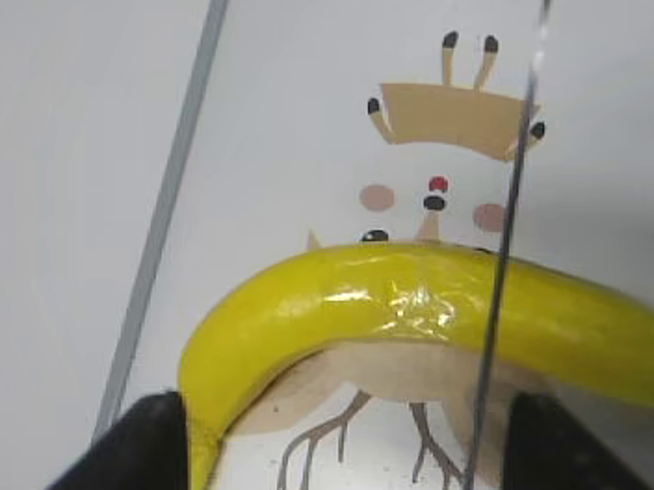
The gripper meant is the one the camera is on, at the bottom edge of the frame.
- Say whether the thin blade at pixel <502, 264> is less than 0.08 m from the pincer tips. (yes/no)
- no
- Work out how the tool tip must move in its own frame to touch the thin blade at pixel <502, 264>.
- 0.054 m right, 0.048 m down, 0.176 m forward
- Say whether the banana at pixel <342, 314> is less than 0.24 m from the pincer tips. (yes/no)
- yes
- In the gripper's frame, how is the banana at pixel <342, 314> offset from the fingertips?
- 0.001 m right, 0.063 m down, 0.170 m forward
